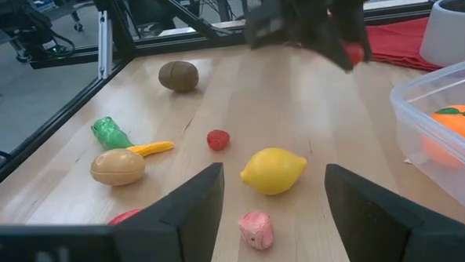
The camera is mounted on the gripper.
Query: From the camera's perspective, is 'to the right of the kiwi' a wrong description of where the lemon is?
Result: no
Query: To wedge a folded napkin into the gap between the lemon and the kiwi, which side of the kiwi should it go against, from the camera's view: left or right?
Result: right
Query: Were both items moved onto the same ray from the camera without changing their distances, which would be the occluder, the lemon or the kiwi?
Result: the lemon
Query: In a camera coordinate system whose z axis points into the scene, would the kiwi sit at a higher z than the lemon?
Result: yes
